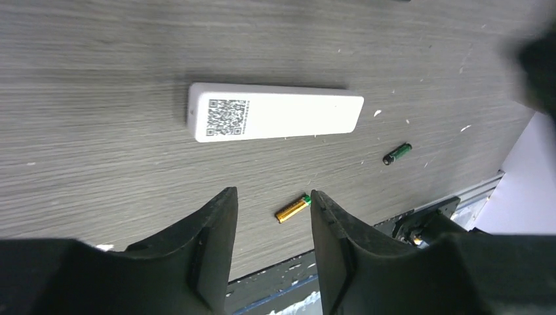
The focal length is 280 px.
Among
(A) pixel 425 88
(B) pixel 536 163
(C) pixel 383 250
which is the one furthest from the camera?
(B) pixel 536 163

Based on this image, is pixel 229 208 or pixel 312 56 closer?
pixel 229 208

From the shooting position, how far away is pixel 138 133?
18.3 cm

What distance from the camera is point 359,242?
0.246 ft

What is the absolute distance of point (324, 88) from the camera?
0.811ft

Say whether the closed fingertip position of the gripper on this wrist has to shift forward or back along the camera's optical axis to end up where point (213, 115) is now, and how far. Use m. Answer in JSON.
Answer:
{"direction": "forward", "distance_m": 0.031}

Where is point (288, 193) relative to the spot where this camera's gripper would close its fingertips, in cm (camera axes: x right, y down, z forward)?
(1.4, 1.9, 14.4)

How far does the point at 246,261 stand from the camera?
31.5 centimetres

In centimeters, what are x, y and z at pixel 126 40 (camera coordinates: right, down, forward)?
(-8.3, -6.5, 15.4)

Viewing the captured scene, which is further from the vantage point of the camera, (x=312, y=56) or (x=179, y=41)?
(x=312, y=56)

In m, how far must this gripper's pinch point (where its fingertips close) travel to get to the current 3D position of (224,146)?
0.087

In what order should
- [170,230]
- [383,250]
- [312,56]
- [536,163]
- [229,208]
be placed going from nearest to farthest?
[383,250] → [170,230] → [229,208] → [312,56] → [536,163]

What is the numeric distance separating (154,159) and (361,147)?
0.720 ft

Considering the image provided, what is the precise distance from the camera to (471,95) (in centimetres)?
39.9

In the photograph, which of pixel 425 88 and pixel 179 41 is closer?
pixel 179 41

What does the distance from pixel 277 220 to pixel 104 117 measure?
0.615 feet

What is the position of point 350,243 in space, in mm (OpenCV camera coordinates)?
(19, 22, 74)

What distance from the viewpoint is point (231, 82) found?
0.199 metres

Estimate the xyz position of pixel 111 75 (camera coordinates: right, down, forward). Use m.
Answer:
(-0.094, -0.047, 0.159)

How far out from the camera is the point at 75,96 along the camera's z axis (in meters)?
0.155

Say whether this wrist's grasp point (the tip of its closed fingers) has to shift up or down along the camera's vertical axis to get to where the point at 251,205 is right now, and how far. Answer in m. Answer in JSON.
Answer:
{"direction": "down", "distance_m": 0.027}

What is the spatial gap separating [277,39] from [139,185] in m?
0.143

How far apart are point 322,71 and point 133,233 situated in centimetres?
20.1

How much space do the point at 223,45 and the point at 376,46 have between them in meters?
0.145

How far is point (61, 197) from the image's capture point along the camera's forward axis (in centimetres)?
17.7

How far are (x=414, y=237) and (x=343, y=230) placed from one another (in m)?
0.519

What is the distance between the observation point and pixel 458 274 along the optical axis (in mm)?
32
